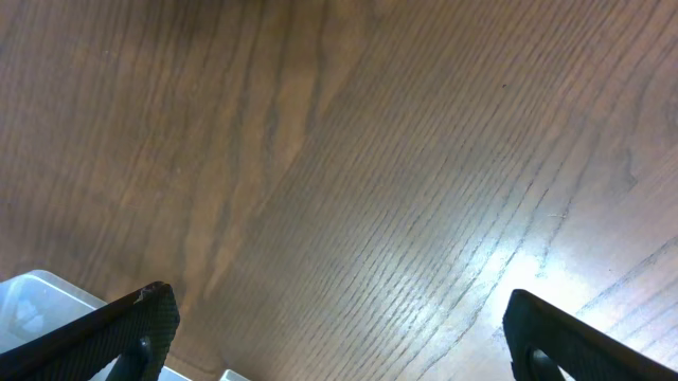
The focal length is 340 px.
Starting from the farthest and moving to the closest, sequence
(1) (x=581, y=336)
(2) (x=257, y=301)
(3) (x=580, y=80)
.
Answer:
(2) (x=257, y=301)
(3) (x=580, y=80)
(1) (x=581, y=336)

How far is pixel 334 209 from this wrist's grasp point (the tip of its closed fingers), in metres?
0.128

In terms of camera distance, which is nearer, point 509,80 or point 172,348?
point 509,80

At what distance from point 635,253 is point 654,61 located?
11.1 centimetres

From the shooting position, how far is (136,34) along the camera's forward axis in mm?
207

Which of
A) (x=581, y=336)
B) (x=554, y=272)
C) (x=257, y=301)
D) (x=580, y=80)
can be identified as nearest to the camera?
(x=581, y=336)

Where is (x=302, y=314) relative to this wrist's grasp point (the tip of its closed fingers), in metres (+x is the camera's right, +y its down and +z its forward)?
(-0.023, 0.054, 0.148)

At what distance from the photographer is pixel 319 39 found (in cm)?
19.7

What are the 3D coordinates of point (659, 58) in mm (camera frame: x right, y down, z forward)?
(172, -69, 181)

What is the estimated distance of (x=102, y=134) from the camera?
0.740ft

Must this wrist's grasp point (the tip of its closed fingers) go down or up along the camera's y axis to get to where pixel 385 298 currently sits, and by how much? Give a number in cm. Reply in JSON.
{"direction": "down", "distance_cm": 4.0}

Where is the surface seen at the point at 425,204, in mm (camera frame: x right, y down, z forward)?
(56, 10, 214)

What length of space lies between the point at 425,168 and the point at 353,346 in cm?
13.7

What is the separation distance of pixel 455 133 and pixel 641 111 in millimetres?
100

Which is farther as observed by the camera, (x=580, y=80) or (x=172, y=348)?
(x=172, y=348)

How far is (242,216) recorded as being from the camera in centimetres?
22.9

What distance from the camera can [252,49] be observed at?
0.202 meters

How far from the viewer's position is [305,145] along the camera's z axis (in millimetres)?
213

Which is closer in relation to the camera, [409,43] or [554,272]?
[409,43]

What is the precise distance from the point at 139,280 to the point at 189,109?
0.439 feet

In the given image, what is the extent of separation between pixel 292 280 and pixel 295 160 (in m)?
0.084

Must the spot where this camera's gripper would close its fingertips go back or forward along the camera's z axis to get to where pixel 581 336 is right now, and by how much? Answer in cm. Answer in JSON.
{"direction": "back", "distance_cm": 2.7}

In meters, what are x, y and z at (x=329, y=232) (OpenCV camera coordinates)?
(-0.004, 0.028, 0.225)

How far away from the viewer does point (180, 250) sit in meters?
0.241

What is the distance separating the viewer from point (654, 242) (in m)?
0.205

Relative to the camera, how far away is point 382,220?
0.719ft

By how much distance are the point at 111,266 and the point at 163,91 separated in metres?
0.136
